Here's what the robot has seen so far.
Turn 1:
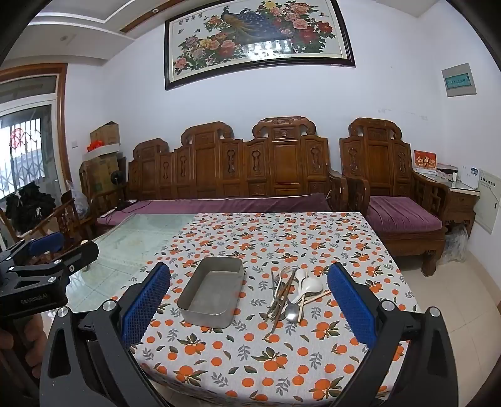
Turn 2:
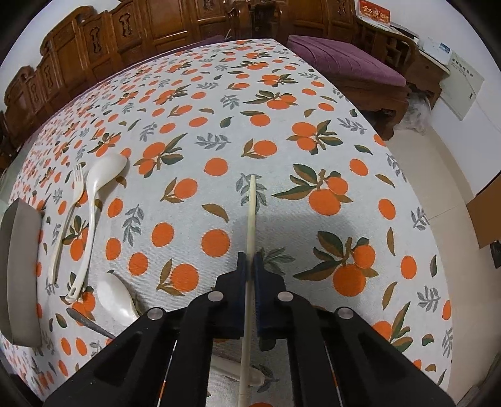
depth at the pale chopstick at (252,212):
5.8 inches.
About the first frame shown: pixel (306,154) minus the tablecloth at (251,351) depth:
45.6 inches.
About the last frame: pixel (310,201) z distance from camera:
5.9 inches.
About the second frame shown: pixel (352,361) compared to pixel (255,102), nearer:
Pixel (352,361).
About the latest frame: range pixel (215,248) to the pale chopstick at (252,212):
1.5 inches.
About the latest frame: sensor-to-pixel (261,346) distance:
4.2 inches.
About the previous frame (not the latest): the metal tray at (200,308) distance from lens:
16.7 inches.
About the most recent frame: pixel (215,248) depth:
5.4 inches.
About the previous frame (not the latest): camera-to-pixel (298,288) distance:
18.1 inches.
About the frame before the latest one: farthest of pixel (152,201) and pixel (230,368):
Pixel (152,201).
